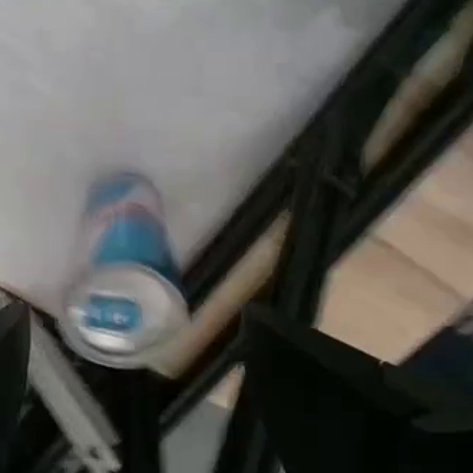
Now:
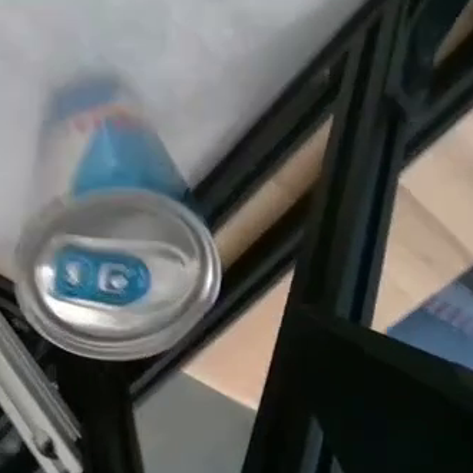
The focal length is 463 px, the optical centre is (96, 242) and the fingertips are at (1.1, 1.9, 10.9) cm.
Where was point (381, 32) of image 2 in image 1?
[324, 137]
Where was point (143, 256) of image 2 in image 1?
[137, 302]
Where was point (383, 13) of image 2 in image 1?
[327, 123]
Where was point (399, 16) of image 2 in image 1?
[336, 124]
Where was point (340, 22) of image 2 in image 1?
[298, 130]
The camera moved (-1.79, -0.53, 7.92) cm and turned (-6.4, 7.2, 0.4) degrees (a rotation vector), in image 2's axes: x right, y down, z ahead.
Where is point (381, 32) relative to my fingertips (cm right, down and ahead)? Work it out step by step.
Same point in image 1: (324, 137)
Lens distortion: small
With the camera's turn undone = (324, 137) rotated by (6.4, -7.2, -0.4) degrees = (260, 87)
Shift in x = 260 - 381 = -121 px
Pixels from centre = 260 - 96 = 164 px
Depth = (focal length × move right - pixels from centre × move ahead) / shift = (463 × (-1.79) - 164 × 7.92) / (-121) = (-828.77 - 1298.88) / (-121) = -2127.65 / (-121) = 17.6 cm
Right of the camera ≈ 11.0 cm
Down from the camera ≈ -8.1 cm
From the fingertips = (right, down, depth) - fingertips = (11.0, -8.1, 17.6) - (1.1, 1.9, 10.9) = (9.9, -10.0, 6.7) cm
Between the fingers? no
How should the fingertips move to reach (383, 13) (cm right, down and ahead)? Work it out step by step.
Same point in image 1: (327, 123)
Lens distortion: small
With the camera's turn undone = (327, 123) rotated by (6.4, -7.2, -0.4) degrees = (264, 73)
Shift in x = 264 - 383 = -119 px
Pixels from centre = 264 - 96 = 168 px
Depth = (focal length × move right - pixels from centre × move ahead) / shift = (463 × (-1.79) - 168 × 7.92) / (-119) = (-828.77 - 1330.56) / (-119) = -2159.33 / (-119) = 18.1 cm
Right of the camera ≈ 11.3 cm
Down from the camera ≈ -9.1 cm
From the fingertips = (right, down, depth) - fingertips = (11.3, -9.1, 18.1) - (1.1, 1.9, 10.9) = (10.2, -11.0, 7.2) cm
Between the fingers? no
